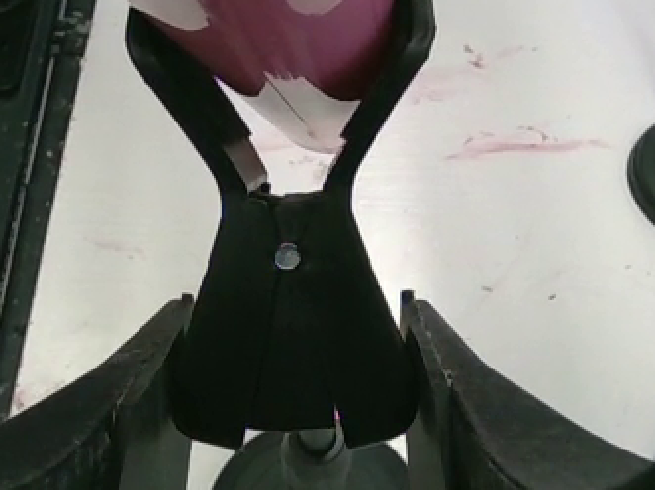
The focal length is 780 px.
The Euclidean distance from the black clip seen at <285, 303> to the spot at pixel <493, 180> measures 39.3cm.
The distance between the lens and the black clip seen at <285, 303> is 13.0cm.
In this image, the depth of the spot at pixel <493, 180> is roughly 50.2cm.
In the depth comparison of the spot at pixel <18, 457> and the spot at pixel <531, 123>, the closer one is the spot at pixel <18, 457>.
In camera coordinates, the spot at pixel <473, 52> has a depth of 56.4cm.
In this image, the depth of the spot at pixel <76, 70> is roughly 55.2cm.
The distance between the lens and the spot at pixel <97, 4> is 58.5cm.
